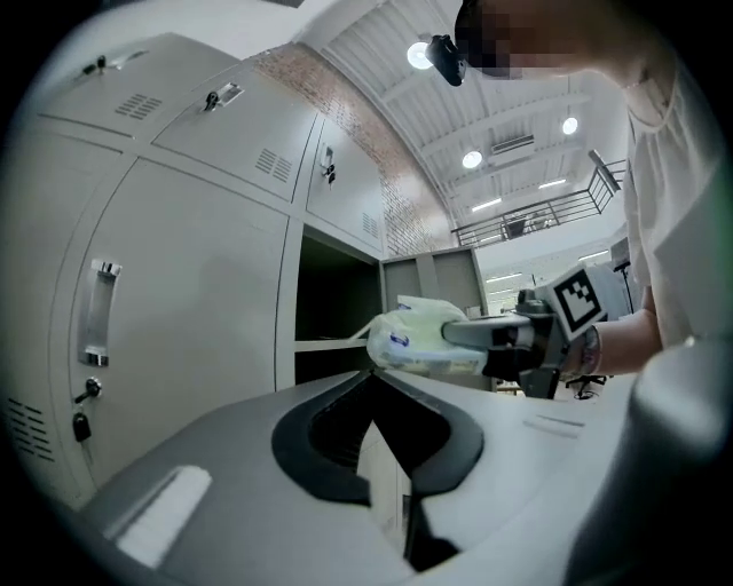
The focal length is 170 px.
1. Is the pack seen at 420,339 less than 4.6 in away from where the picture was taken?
nope
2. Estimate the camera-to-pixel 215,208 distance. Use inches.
7 in
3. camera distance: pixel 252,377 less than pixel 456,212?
yep
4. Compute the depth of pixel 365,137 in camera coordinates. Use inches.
65 in
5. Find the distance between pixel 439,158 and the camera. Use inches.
154 in
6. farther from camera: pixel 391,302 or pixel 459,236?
pixel 459,236
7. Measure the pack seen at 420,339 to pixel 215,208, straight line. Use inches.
13 in
